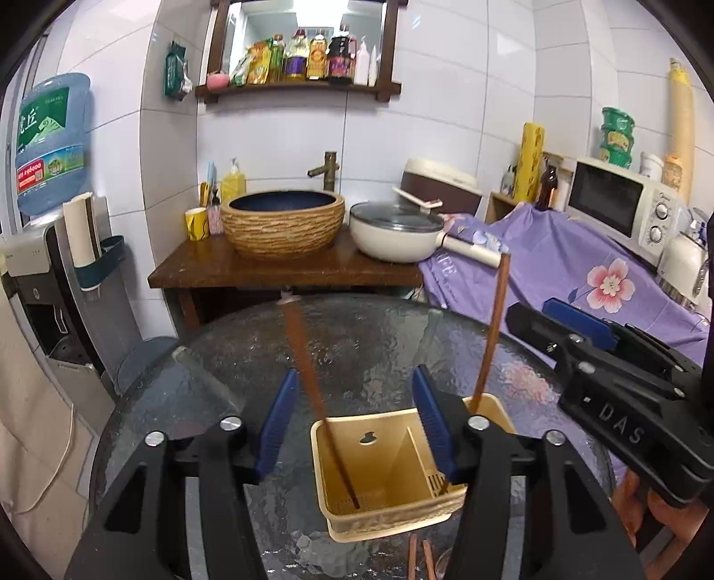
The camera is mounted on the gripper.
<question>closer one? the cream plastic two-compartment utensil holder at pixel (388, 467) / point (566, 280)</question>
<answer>It's the cream plastic two-compartment utensil holder at pixel (388, 467).</answer>
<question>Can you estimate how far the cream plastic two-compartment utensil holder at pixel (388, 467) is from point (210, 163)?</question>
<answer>Roughly 1125 mm in a straight line.</answer>
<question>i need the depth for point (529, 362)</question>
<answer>450 mm or so.</answer>
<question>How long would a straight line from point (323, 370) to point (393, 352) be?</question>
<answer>My estimate is 127 mm.</answer>
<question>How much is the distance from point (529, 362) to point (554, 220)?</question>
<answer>I get 614 mm.</answer>
